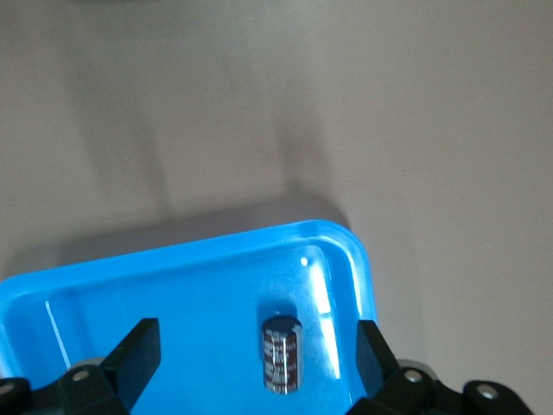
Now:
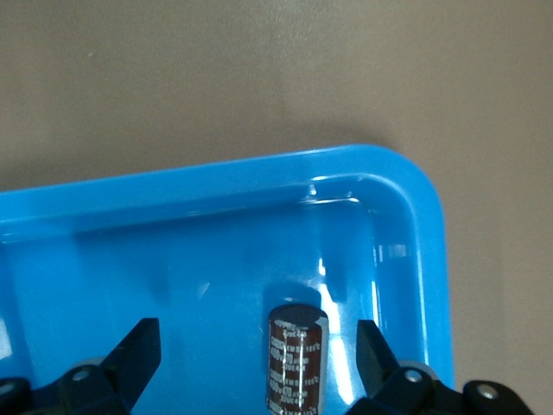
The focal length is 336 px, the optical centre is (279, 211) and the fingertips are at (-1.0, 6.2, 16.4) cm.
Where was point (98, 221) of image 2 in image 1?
[131, 276]
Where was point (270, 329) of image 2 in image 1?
[263, 335]
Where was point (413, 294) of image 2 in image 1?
[354, 310]
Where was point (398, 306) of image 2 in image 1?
[347, 315]
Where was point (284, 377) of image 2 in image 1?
[274, 366]
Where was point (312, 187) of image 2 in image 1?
[284, 245]
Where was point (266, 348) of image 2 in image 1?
[261, 346]
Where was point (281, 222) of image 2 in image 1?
[265, 263]
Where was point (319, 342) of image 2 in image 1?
[295, 343]
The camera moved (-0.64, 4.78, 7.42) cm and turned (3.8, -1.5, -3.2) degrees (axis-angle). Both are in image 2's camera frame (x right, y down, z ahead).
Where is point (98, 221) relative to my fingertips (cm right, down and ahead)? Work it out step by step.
Same point in image 1: (131, 276)
Lens distortion: small
Without the rotation = (131, 276) rotated by (-3.8, 1.5, 3.2) degrees = (135, 290)
Parallax in y = 290 - 221 = 69 px
Pixels from centre = 290 - 211 = 79 px
Depth = (focal length · move down - pixels from centre · move ahead) / parallax = (336 · 4.78 - 79 · 7.42) / 69 = (1606.08 - 586.18) / 69 = 1019.9 / 69 = 14.8 cm
Right of the camera = (x - centre x) · depth / focal length = (98 - 279) · 14.8 / 336 = -8.0 cm
Down from the camera = (y - centre y) · depth / focal length = (221 - 211) · 14.8 / 336 = 0.4 cm
From the fingertips = (right, down, depth) - fingertips = (-8.0, 0.4, 14.8) - (-1.0, 6.2, 16.4) = (-7.0, -5.8, -1.6) cm
Would closing now pinch that exact spot? no
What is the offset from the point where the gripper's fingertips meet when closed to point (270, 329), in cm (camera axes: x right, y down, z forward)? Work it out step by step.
Same point in image 1: (263, 335)
Lens distortion: small
Without the rotation = (263, 335) rotated by (-3.8, 1.5, 3.2) degrees = (264, 360)
Parallax in y = 360 - 329 = 31 px
Pixels from centre = 360 - 211 = 149 px
Depth = (focal length · move down - pixels from centre · move ahead) / parallax = (336 · 4.78 - 149 · 7.42) / 31 = (1606.08 - 1105.58) / 31 = 500.5 / 31 = 16.1 cm
Right of the camera = (x - centre x) · depth / focal length = (270 - 279) · 16.1 / 336 = -0.4 cm
Down from the camera = (y - centre y) · depth / focal length = (329 - 211) · 16.1 / 336 = 5.7 cm
From the fingertips = (right, down, depth) - fingertips = (-0.4, 5.7, 16.1) - (-1.0, 6.2, 16.4) = (0.6, -0.5, -0.3) cm
Would closing now pinch that exact spot? yes
